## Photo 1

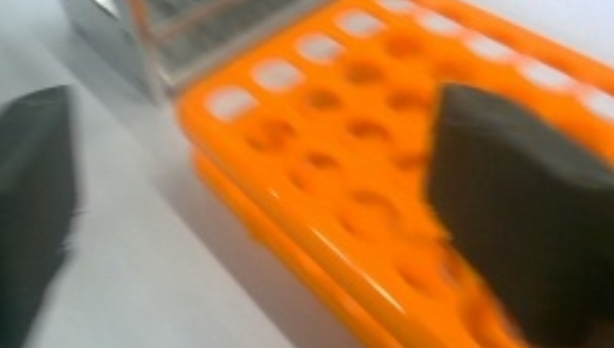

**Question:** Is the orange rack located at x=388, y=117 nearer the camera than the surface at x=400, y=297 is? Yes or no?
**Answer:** no

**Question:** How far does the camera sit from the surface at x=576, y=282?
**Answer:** 76 mm

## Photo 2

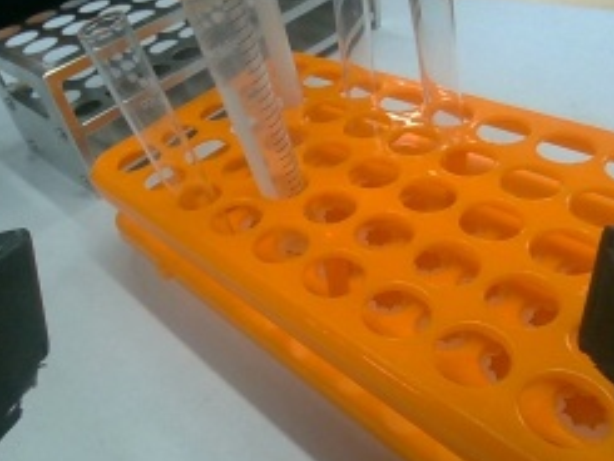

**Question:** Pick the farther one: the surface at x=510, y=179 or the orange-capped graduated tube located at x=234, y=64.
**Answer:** the surface at x=510, y=179

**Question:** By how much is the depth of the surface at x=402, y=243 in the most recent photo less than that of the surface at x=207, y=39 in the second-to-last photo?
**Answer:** 101 mm

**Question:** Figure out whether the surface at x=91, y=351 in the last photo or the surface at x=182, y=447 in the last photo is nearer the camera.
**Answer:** the surface at x=182, y=447 in the last photo

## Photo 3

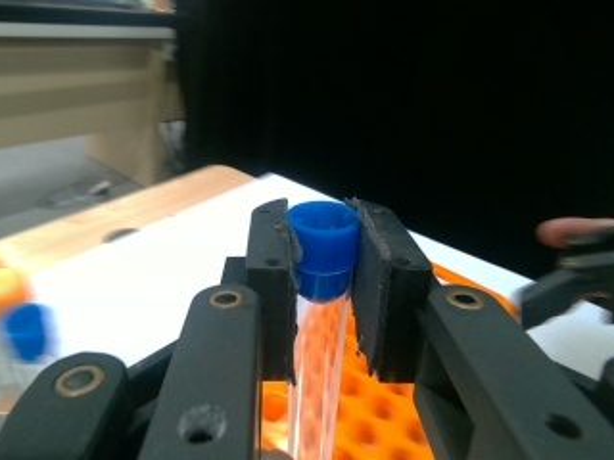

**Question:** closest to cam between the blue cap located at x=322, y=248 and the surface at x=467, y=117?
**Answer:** the blue cap located at x=322, y=248

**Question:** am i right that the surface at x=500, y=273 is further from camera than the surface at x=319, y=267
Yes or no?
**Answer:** yes

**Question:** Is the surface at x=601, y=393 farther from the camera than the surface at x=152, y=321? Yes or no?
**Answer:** no

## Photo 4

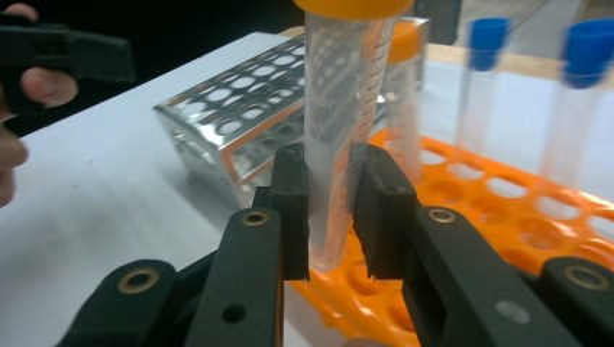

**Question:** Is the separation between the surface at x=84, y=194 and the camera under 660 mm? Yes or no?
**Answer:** yes

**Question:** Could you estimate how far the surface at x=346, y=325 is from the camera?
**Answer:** 146 mm

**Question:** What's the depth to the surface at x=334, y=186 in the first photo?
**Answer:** 180 mm

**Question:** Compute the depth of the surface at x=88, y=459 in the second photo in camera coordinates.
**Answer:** 176 mm

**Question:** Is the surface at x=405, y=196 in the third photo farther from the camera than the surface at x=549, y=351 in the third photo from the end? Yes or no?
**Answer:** yes

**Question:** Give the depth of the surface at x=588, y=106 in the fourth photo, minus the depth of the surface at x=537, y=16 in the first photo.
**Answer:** -190 mm

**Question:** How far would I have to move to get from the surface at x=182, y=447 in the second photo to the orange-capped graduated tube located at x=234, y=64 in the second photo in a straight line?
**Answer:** 123 mm

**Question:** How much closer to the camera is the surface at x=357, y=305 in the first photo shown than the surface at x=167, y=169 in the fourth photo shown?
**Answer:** 133 mm

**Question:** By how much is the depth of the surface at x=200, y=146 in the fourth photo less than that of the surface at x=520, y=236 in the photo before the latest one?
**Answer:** 833 mm

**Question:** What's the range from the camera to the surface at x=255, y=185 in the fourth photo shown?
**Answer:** 225 mm

